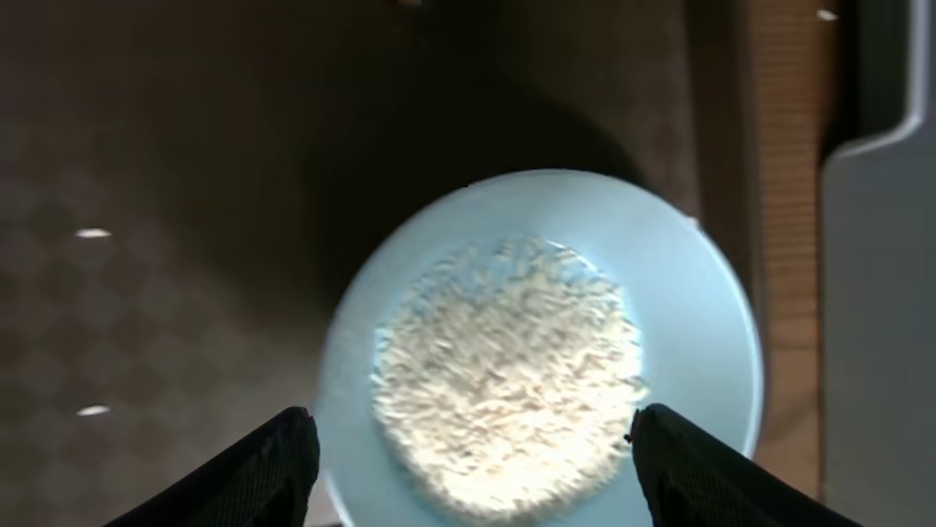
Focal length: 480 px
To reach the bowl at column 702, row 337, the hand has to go right.
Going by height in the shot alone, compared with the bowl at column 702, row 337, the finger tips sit lower.
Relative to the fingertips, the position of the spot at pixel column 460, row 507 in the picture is lower.
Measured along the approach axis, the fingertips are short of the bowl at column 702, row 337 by 1.9 inches.
